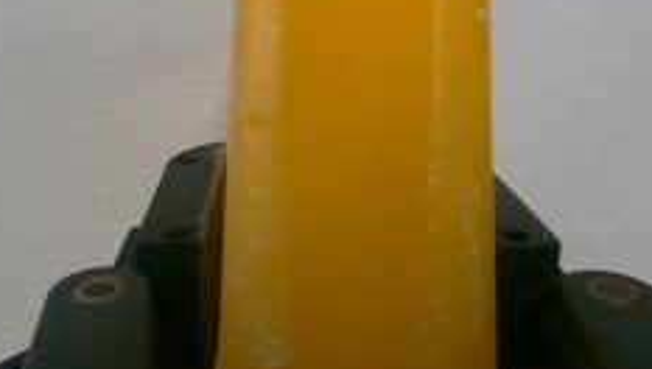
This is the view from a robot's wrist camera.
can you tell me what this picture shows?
a close-up of a dark gripper with a smooth, orange-yellow object between its fingers, against a plain pale grey background.
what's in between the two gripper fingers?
a long orange-yellow object is between the two dark fingers.
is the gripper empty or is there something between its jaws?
something's between its jaws
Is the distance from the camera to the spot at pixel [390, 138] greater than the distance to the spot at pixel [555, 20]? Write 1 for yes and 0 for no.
0
